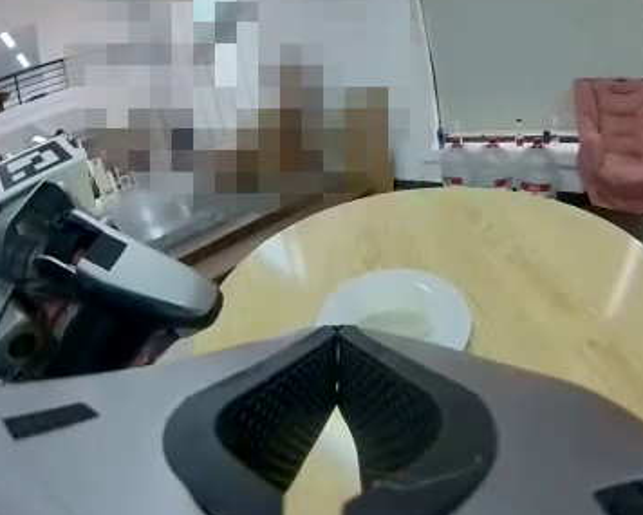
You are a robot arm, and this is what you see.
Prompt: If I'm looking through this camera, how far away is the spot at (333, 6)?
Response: 178.8 cm.

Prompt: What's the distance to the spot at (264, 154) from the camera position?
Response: 263.3 cm.

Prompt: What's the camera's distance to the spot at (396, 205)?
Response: 47.1 cm.

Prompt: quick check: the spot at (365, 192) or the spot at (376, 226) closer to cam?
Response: The spot at (376, 226).

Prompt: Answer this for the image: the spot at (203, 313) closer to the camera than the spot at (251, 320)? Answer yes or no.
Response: Yes.

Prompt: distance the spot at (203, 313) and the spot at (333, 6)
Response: 278.9 cm.

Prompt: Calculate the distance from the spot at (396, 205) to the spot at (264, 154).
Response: 246.9 cm.

